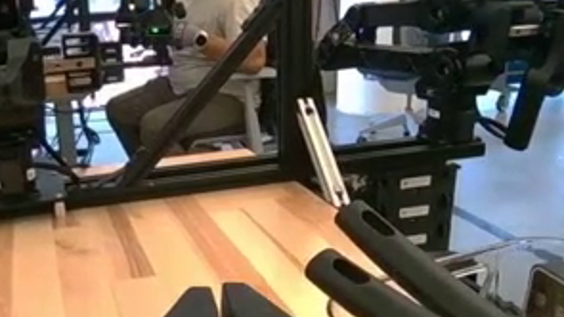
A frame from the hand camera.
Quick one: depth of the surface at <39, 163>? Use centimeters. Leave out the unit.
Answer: 72.8
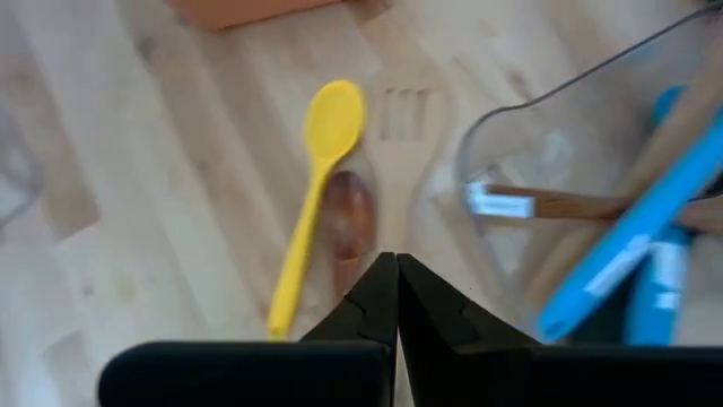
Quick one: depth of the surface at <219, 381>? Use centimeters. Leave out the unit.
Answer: 3.5
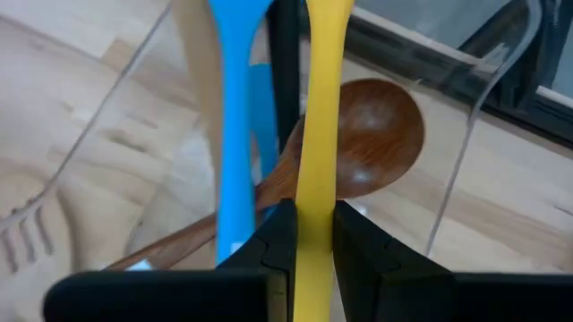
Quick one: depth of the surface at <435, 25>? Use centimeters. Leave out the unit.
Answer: 24.9
